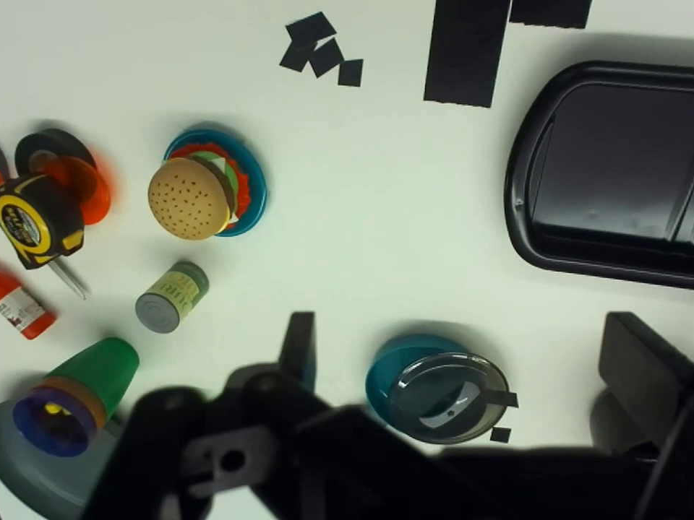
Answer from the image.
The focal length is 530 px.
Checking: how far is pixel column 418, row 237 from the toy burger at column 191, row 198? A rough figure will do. 19 centimeters or so.
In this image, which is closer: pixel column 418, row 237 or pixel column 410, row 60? Pixel column 410, row 60, by the look of it.
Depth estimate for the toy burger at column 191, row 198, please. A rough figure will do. Looks like 41 centimeters.
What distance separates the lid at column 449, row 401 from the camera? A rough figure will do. 47 centimeters, roughly.
